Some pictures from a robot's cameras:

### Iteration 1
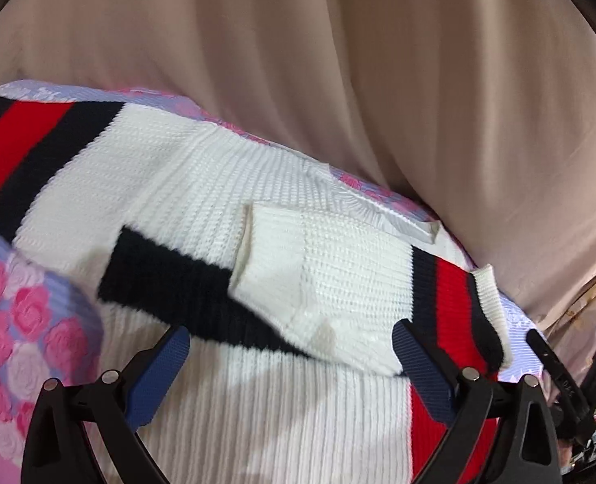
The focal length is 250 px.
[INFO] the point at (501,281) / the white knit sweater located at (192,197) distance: 529 millimeters

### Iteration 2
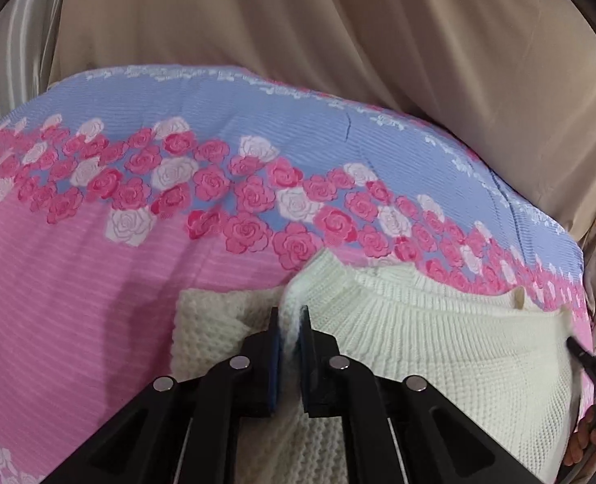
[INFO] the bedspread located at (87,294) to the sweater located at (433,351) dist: 216 millimeters
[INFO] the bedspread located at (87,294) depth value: 103 millimeters
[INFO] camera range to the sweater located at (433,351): 136 millimeters

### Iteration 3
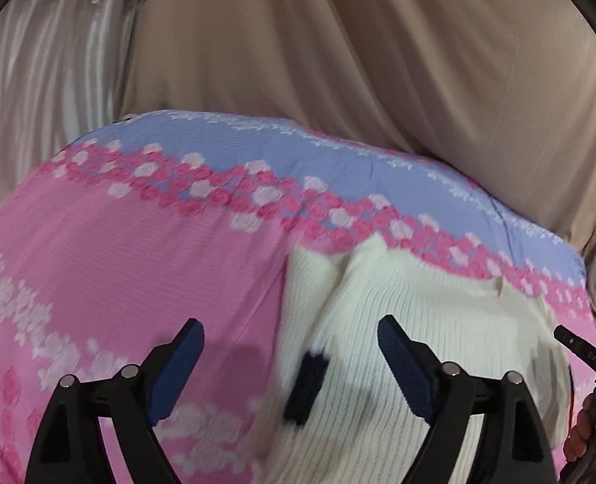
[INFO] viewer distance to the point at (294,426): 116 millimeters
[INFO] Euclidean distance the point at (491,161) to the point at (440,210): 249 millimeters
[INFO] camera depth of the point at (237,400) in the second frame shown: 65 millimeters
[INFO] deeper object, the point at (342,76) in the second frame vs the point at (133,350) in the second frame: the point at (342,76) in the second frame
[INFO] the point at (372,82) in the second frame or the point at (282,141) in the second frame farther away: the point at (372,82) in the second frame
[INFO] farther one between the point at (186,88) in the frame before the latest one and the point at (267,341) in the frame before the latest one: the point at (186,88) in the frame before the latest one
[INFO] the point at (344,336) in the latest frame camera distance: 168 millimeters
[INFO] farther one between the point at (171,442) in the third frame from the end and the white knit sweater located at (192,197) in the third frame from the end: the white knit sweater located at (192,197) in the third frame from the end
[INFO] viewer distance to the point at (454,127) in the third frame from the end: 236 millimeters
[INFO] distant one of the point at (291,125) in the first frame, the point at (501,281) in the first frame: the point at (501,281) in the first frame
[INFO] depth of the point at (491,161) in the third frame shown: 441 millimeters
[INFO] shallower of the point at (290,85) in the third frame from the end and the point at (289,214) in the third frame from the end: the point at (289,214) in the third frame from the end
